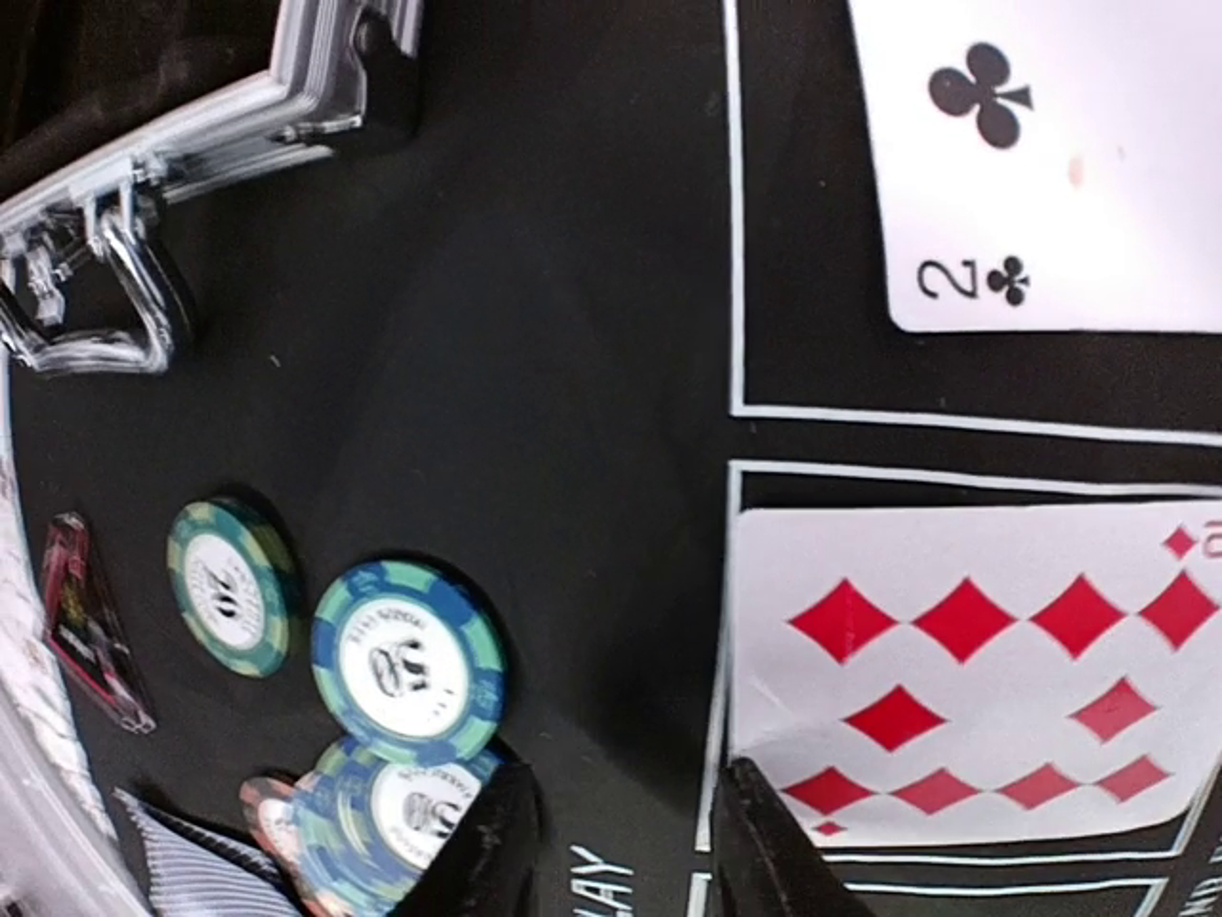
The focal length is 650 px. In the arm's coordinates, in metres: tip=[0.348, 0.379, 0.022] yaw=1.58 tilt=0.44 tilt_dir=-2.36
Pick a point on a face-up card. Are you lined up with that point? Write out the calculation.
Face-up card: pixel (957, 677)
Going straight down, the gripper lands at: (639, 757)
Gap right in the picture ≈ 0.048 m
Gap up in the picture ≈ 0.023 m
Picture right, in the arm's axes = (cos(yaw), sin(yaw)) = (cos(1.58), sin(1.58)) = (-0.009, 1.000)
Picture up, in the arm's axes = (-sin(yaw), cos(yaw)) = (-1.000, -0.009)
Move = gap right × picture right + gap up × picture up = 0.048 × (-0.009, 1.000) + 0.023 × (-1.000, -0.009) = (-0.023, 0.048) m
Goal = tip + move = (0.348, 0.379) + (-0.023, 0.048) = (0.325, 0.427) m
Length of the move = √((-0.023)² + 0.048²) = 0.053 m
Lined up (within 0.02 m)? 0.053 ≥ 0.02, so no
